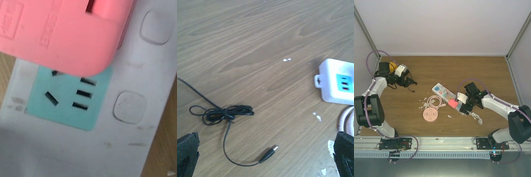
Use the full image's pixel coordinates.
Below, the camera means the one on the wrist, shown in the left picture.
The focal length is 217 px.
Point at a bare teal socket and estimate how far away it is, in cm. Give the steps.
Location: (70, 97)
Opposite edges: (35, 80), (102, 99)
Apparent size = sqrt((102 - 35)**2 + (99 - 80)**2) = 70 px
Actual size ~ 3.3 cm
Depth = focal length * actual size / apparent size = 217 * 3.3 / 70 = 10.2 cm
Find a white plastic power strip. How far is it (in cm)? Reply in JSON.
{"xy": [170, 42], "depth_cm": 10.7}
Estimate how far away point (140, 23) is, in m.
0.104
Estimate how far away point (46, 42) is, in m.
0.083
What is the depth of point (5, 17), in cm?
8.2
